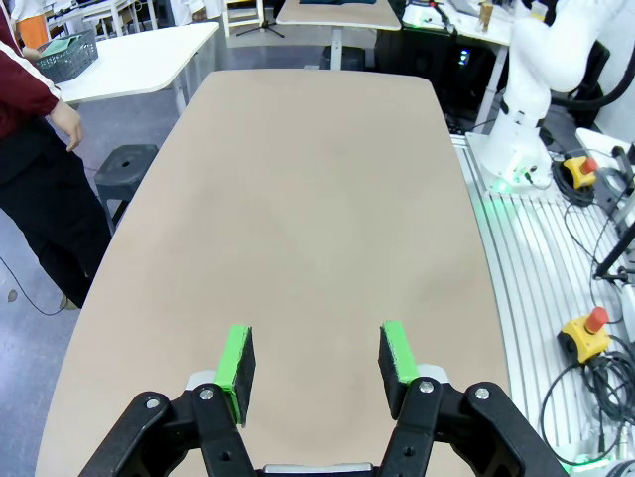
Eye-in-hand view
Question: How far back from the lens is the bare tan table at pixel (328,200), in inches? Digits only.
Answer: 23.0

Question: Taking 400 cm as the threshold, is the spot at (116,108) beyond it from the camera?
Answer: no

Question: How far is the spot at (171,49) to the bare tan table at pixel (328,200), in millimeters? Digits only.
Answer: 927

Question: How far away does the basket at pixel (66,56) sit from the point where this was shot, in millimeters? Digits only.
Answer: 913

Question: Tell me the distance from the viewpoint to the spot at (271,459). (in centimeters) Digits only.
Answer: 34.7

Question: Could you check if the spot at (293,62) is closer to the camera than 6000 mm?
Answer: yes

